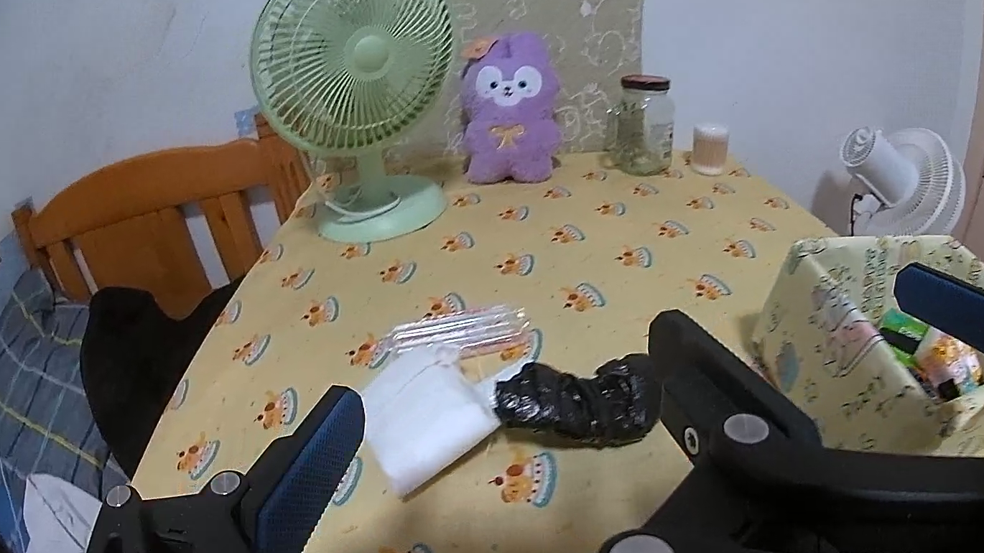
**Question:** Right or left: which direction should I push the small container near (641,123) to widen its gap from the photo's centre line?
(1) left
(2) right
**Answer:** 2

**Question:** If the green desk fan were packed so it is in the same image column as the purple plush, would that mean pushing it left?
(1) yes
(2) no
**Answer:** 2

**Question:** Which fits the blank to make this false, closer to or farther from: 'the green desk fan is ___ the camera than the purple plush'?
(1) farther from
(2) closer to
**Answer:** 1

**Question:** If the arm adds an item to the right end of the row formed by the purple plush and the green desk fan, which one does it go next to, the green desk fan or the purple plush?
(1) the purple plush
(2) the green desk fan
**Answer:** 1

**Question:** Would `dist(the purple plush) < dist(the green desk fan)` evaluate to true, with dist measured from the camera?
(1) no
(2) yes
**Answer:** 1

